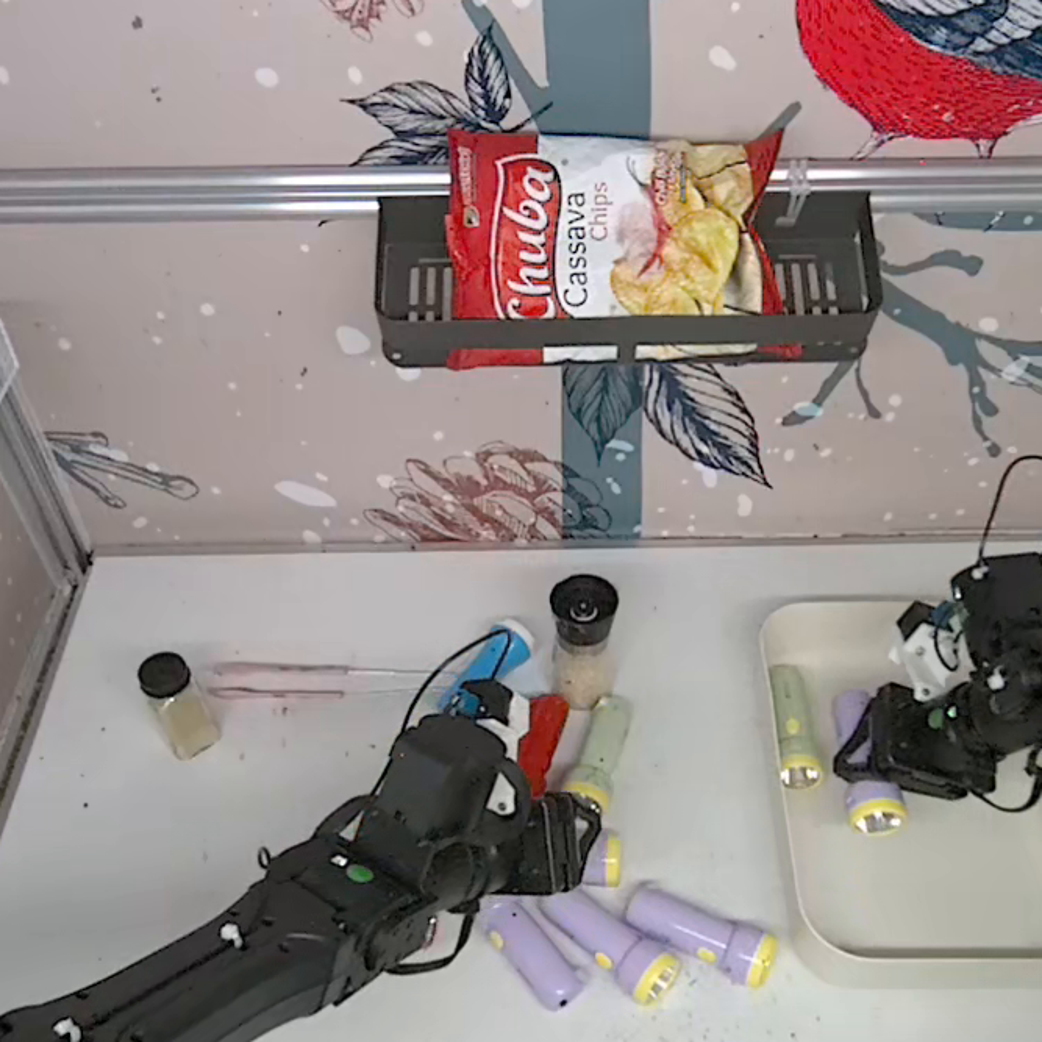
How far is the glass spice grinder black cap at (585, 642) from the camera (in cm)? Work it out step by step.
Edges: (585, 575), (585, 708)
True size ≈ 13.0 cm
Size in pixels = 708 − 575 = 133 px
Focal length ≈ 1140 px
Distance from the camera = focal length × true size / size in pixels = 1140 × 13.0 / 133 = 111.4 cm
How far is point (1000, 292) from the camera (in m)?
1.060
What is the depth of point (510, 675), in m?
1.118
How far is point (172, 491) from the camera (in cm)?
122.0
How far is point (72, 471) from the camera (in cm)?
120.3
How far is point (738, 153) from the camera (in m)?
0.886
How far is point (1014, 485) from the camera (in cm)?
78.0
